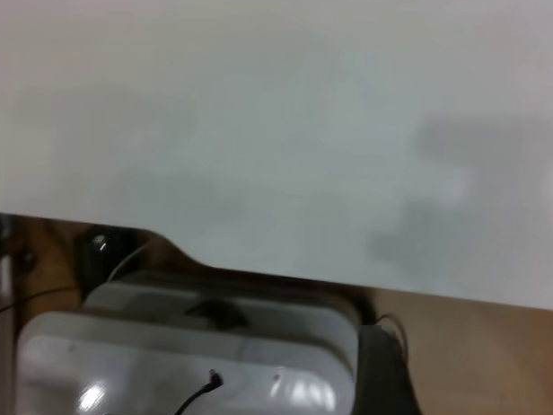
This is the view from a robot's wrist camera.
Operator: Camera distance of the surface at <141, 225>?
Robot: approx. 45.9 cm
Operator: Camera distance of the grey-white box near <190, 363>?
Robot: approx. 70.1 cm
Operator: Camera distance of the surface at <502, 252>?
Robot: approx. 41.0 cm
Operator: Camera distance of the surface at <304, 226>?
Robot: approx. 43.5 cm
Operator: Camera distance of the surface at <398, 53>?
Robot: approx. 40.2 cm
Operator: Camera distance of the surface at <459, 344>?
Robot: approx. 117.9 cm
